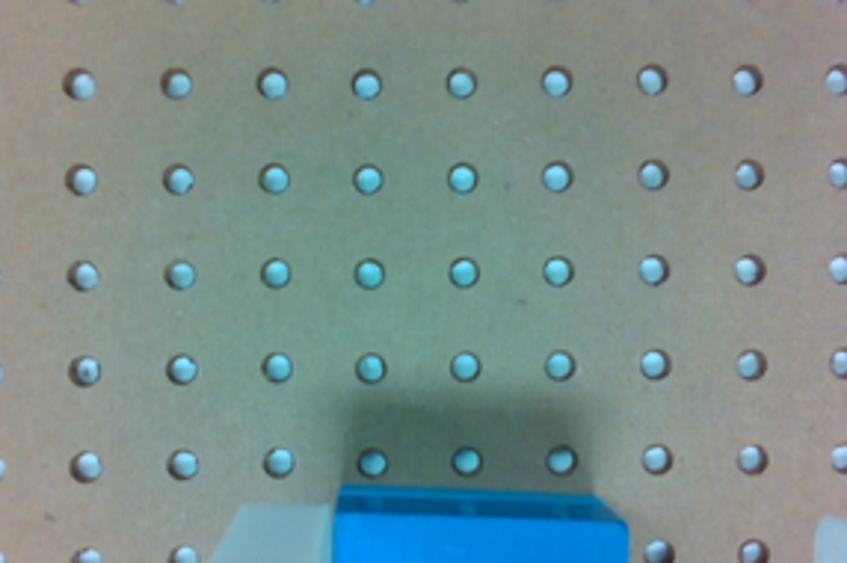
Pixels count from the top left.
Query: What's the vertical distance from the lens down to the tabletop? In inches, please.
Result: The camera is at 9.5 inches.
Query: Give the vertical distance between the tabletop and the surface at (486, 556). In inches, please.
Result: It's 1.2 inches up.
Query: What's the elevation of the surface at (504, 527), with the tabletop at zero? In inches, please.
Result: Its height is 1.2 inches.
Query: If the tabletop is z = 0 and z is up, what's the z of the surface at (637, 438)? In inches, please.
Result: Its height is 0.0 inches.
